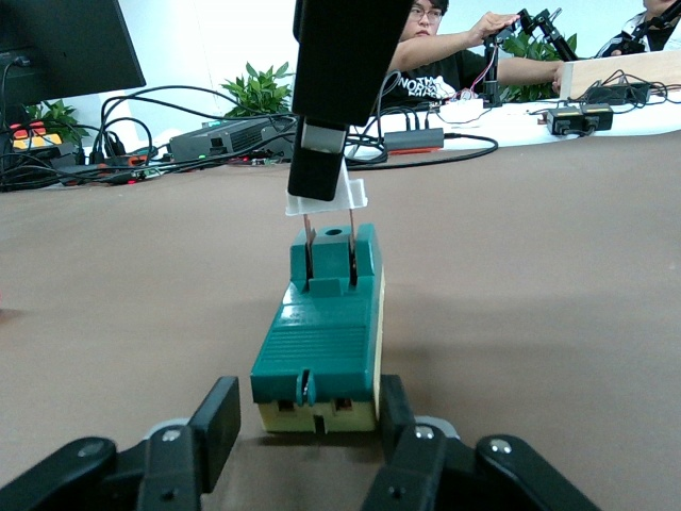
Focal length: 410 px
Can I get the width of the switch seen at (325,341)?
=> Approximately 4.7 centimeters.
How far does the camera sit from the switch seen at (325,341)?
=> The camera is 15.9 centimeters from the switch seen at (325,341).
